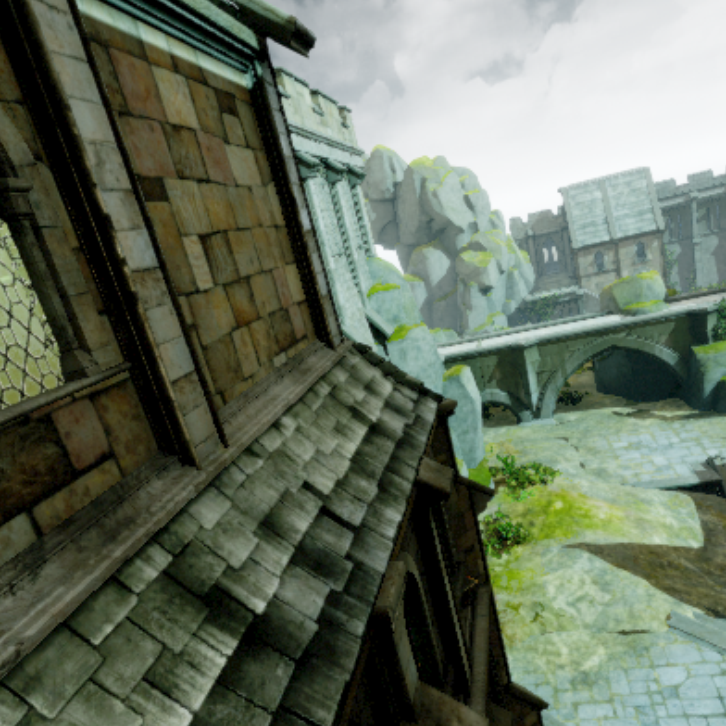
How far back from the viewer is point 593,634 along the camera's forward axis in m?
16.2

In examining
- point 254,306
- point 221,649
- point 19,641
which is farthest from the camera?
point 254,306

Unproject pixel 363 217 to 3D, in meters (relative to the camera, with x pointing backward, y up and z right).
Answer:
(-24.44, 5.58, 0.09)

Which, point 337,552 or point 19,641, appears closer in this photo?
point 19,641

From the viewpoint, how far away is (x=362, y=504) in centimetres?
585

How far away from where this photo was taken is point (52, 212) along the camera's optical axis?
4182mm

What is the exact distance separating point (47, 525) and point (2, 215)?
1895 millimetres

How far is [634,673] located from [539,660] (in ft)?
8.24

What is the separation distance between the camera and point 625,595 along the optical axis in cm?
1714

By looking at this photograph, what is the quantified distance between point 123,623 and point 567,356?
105ft

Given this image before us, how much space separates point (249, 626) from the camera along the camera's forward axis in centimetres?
384

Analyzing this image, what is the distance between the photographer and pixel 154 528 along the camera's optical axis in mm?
3994

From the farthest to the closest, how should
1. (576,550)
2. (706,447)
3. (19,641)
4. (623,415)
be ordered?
(623,415)
(706,447)
(576,550)
(19,641)

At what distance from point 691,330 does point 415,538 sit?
95.5 ft

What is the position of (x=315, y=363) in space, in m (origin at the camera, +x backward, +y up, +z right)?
(-7.97, -0.06, -0.61)

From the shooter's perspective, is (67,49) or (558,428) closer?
(67,49)

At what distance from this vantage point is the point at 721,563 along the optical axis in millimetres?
18947

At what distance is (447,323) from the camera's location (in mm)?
64868

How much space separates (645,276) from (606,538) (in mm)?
19717

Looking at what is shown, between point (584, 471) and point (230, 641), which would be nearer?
point (230, 641)

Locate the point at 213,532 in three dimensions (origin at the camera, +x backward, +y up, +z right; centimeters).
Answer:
(-433, -128, -110)

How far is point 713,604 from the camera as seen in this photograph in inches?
655

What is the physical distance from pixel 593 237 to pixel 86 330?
63597mm
